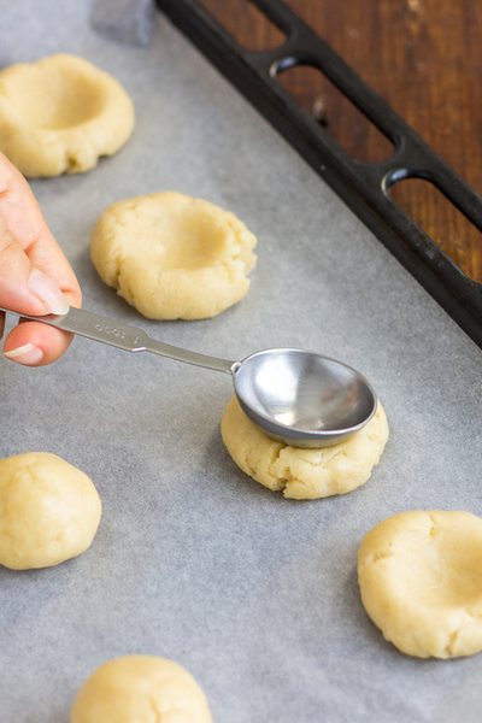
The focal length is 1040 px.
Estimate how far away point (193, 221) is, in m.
0.375
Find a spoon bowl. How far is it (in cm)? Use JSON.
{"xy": [303, 397], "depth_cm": 31.9}
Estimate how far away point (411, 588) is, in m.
0.288
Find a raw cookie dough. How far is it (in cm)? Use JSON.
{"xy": [303, 462], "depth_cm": 30.9}
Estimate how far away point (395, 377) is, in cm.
34.3
